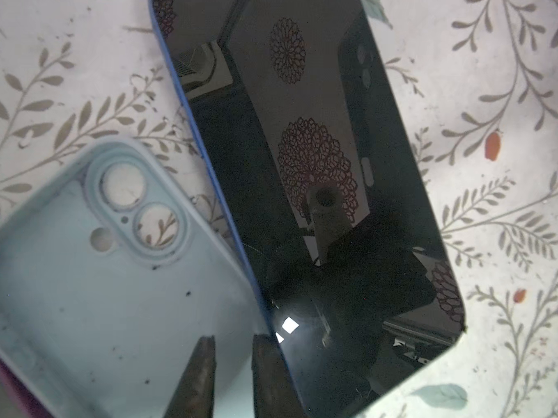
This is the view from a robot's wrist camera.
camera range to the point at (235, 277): 0.104 m
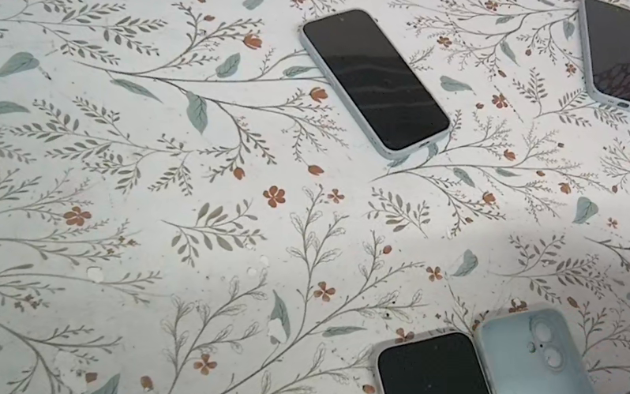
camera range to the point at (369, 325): 0.357 m
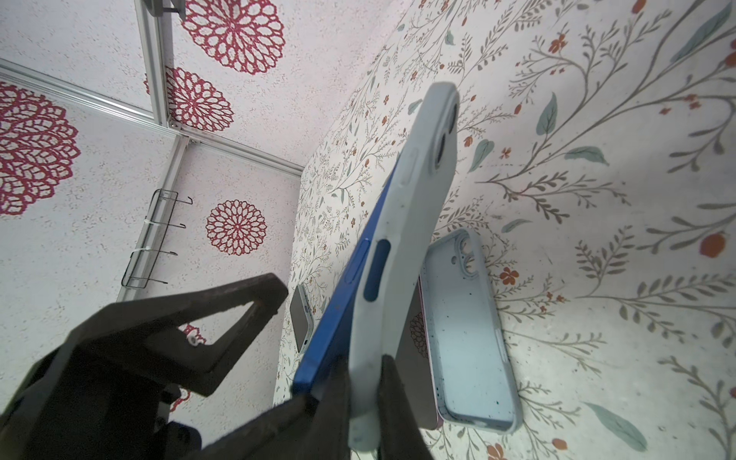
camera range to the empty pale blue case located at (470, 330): 0.224 m
